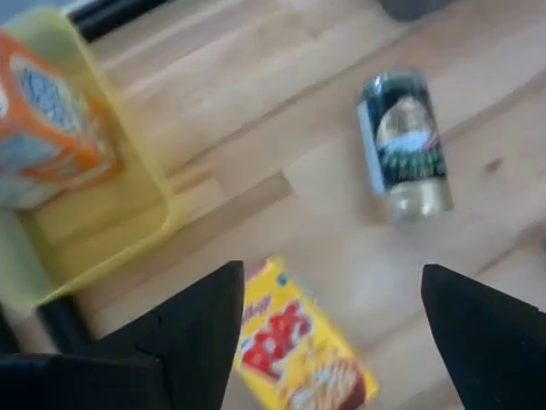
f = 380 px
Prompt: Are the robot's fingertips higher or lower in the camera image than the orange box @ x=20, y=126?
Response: lower

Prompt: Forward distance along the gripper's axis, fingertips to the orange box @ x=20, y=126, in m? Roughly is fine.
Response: 0.11 metres

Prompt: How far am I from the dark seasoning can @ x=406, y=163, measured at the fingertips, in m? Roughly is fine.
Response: 0.18 metres

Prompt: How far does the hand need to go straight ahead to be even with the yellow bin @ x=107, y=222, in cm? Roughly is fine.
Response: 19 centimetres

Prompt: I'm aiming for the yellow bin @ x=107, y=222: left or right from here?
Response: left

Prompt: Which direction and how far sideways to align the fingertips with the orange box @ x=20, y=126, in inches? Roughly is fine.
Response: left 6 inches

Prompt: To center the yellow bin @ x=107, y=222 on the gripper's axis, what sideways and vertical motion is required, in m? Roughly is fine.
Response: left 0.17 metres; down 0.06 metres

